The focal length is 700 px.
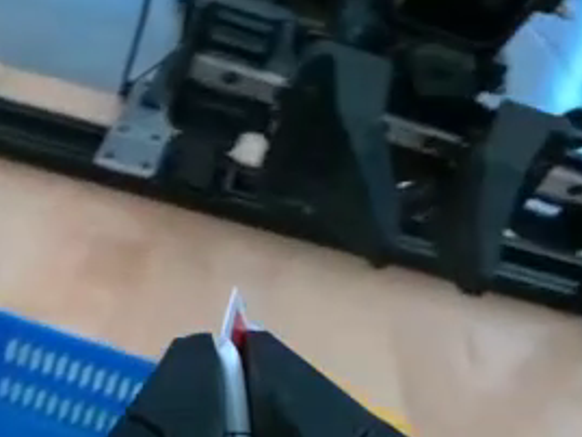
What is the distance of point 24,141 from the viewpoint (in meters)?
0.57

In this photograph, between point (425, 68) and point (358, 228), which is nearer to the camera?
point (358, 228)

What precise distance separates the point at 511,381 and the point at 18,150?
0.42m

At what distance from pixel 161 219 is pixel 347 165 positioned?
1.145ft

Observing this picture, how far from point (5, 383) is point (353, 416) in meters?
0.33

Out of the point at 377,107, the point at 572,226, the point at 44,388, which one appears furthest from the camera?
the point at 44,388

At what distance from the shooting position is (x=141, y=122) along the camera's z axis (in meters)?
0.64

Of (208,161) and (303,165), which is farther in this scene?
(208,161)

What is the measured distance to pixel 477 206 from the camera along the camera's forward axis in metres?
0.24

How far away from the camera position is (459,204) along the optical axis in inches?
10.02

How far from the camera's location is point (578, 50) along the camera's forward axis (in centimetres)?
399.2

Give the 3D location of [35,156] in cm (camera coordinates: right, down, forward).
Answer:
(-21.4, -5.2, 56.4)

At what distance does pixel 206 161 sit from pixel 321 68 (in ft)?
1.14

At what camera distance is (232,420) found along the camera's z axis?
8.1 cm

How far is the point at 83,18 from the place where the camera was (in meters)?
3.05

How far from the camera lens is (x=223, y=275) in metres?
0.53

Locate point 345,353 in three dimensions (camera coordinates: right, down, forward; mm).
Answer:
(35, 94, 498)

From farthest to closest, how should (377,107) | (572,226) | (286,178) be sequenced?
(572,226)
(286,178)
(377,107)

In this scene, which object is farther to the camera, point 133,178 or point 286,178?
point 133,178

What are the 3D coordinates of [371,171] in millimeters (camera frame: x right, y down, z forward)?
(24, -14, 229)

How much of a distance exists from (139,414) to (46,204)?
488mm

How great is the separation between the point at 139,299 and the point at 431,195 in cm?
25.2

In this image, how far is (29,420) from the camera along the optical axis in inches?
14.19
